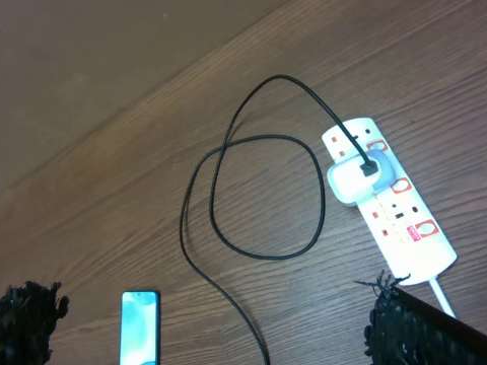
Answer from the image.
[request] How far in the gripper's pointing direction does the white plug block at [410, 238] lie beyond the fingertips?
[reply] 231 millimetres.
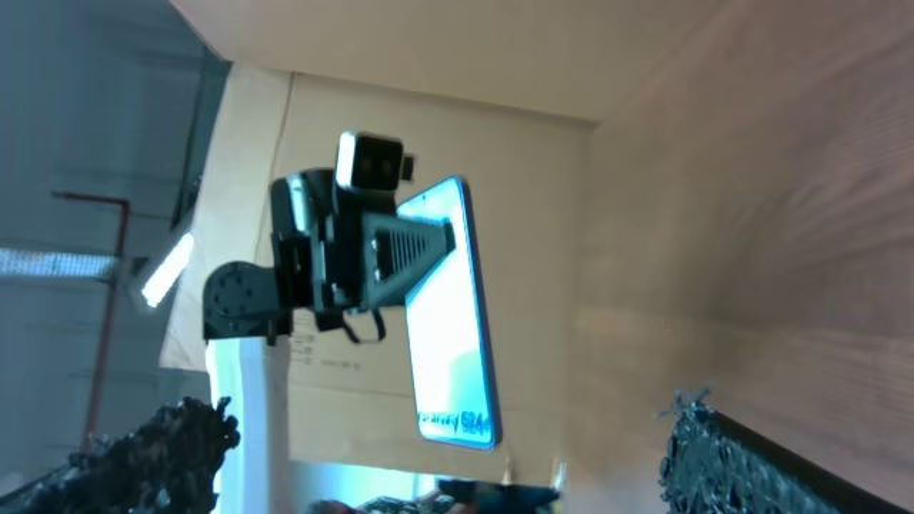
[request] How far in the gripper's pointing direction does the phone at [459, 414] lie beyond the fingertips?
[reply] 135 millimetres.
